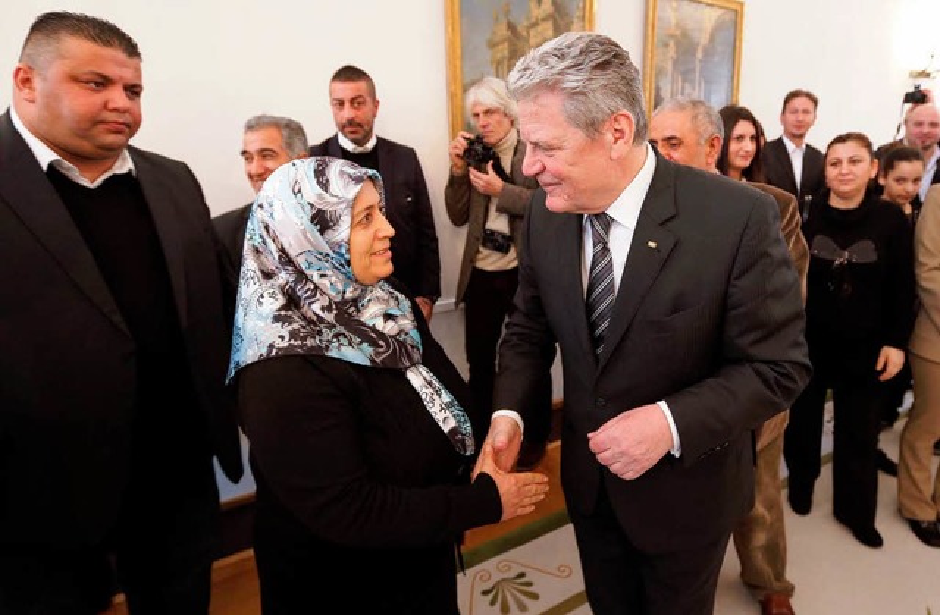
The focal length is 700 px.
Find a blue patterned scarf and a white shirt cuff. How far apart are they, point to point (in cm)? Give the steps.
Blue patterned scarf: pixel (325, 286), depth ≈ 119.8 cm
White shirt cuff: pixel (671, 427), depth ≈ 118.1 cm
Offset in the image plane ≈ 63.4 cm
Depth offset = 119.8 − 118.1 = 1.7 cm
Distance = √(offset in the image plane² + depth offset²) = √(63.4² + 1.7²) = 63.4 cm
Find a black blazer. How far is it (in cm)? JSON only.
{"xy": [667, 348], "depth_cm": 122.6}
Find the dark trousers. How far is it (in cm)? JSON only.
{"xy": [486, 345], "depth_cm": 291.3}
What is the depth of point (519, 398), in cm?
145.5
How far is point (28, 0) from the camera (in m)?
2.021
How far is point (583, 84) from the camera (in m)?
1.152
